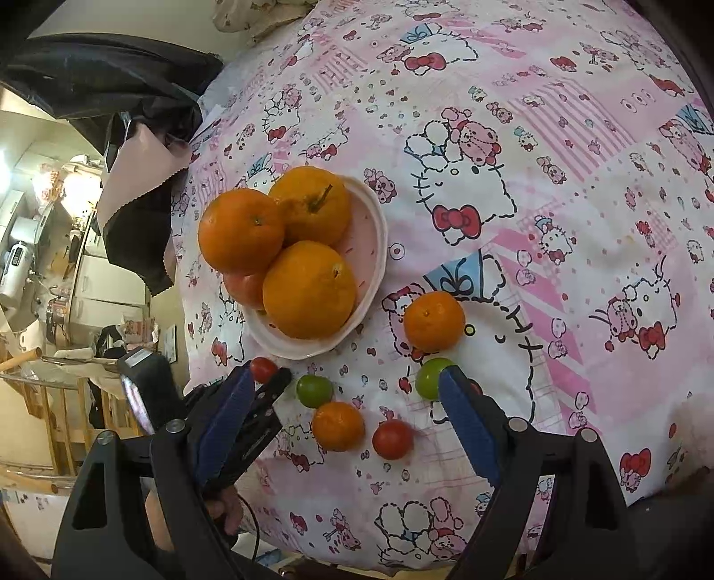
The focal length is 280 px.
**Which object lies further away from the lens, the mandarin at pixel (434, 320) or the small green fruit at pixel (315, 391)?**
As for the mandarin at pixel (434, 320) and the small green fruit at pixel (315, 391), the farther away is the small green fruit.

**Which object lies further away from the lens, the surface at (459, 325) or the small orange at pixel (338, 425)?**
As for the surface at (459, 325) and the small orange at pixel (338, 425), the farther away is the small orange at pixel (338, 425).

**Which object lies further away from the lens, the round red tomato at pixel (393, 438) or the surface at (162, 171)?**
As for the round red tomato at pixel (393, 438) and the surface at (162, 171), the farther away is the surface at (162, 171).

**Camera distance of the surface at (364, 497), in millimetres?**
The surface at (364, 497) has a depth from the camera of 200 mm.

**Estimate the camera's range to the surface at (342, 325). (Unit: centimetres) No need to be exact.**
Looking through the camera, the surface at (342, 325) is about 23 cm away.

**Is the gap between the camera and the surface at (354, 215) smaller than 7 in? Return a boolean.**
false

